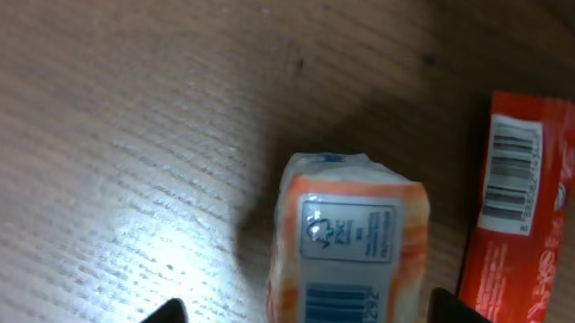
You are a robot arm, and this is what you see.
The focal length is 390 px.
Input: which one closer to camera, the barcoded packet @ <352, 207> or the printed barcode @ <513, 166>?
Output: the barcoded packet
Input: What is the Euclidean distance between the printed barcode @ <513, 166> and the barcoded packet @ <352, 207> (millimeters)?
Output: 64mm
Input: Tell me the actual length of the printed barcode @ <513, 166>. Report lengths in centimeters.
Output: 3cm
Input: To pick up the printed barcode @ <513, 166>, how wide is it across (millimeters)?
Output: 14mm
